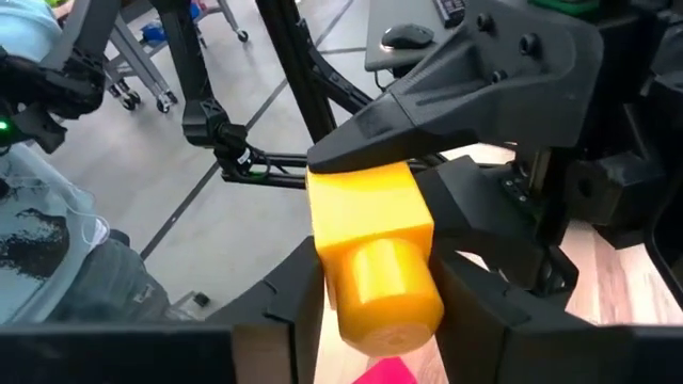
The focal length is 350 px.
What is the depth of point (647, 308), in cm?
37.0
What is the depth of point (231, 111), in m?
2.847
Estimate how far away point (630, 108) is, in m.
0.101
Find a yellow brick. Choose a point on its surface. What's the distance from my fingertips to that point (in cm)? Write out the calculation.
Where the fingertips would meet: pixel (375, 252), depth ≈ 10.9 cm
Yellow brick: pixel (372, 251), depth ≈ 8.6 cm
Forward = object depth - fingertip depth = 8.6 - 10.9 = -2.3 cm
Right of the fingertips ≈ -0.3 cm
Down from the fingertips ≈ -0.4 cm
Total distance = √(forward² + right² + down²) = √((-2.3)² + (-0.3)² + (-0.4)²) = 2.4 cm
